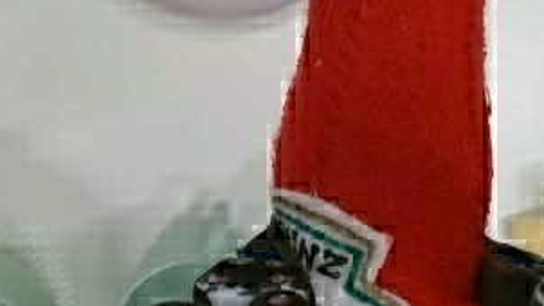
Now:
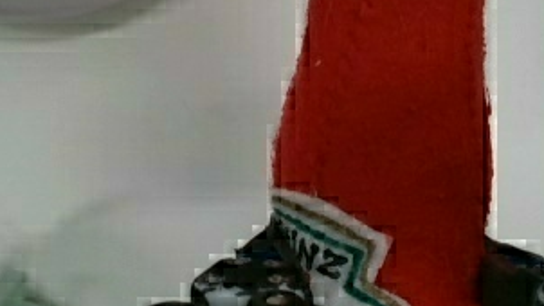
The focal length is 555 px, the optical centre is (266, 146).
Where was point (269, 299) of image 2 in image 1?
on the gripper
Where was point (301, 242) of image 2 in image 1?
moved
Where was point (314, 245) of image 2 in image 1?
moved
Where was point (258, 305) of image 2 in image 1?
on the gripper
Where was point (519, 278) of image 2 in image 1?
on the gripper
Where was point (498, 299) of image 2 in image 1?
on the gripper
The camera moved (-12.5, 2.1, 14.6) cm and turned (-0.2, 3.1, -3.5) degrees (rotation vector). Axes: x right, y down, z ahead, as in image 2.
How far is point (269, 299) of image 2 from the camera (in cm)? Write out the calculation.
Match in image 1: it moves with the camera, so can't triangulate
Depth by eye ≈ 11.0 cm
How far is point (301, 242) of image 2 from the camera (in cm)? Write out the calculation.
Match in image 1: it moved, so can't triangulate
Depth by eye ≈ 13.9 cm
